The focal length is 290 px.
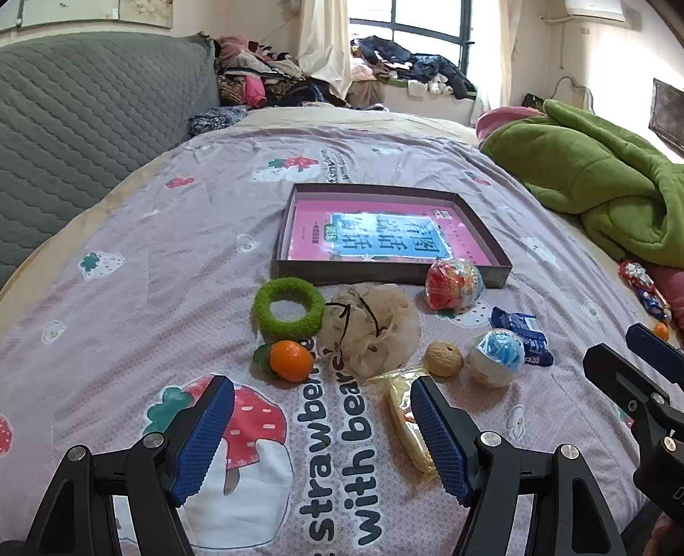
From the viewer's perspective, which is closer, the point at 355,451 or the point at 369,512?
the point at 369,512

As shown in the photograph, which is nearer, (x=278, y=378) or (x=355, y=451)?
(x=355, y=451)

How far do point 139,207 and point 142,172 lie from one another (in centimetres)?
28.5

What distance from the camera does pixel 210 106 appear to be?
1.307 meters

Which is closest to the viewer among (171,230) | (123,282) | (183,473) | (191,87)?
(183,473)

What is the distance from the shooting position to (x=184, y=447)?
6.4cm

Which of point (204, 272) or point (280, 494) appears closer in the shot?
point (280, 494)

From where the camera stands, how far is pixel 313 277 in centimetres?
33.0

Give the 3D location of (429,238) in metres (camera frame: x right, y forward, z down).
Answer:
(0.132, 0.428, -0.061)

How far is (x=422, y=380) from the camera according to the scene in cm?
10.8

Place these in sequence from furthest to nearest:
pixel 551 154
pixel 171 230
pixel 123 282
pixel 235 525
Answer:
1. pixel 551 154
2. pixel 171 230
3. pixel 123 282
4. pixel 235 525

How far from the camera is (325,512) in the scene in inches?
5.82

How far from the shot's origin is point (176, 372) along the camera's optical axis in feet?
0.718

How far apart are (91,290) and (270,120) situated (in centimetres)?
116.6

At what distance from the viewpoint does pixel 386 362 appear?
232 millimetres

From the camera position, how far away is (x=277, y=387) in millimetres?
229

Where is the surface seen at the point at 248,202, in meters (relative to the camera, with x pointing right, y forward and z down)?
(-0.160, 0.482, -0.133)

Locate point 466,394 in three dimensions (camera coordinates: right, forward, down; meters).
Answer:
(0.107, 0.218, 0.096)

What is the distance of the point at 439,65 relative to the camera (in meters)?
2.261

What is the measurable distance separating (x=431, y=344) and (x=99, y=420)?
0.982 ft

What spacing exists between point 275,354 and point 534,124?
97.6 centimetres

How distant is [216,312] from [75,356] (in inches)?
6.87

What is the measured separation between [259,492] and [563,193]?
0.868 meters
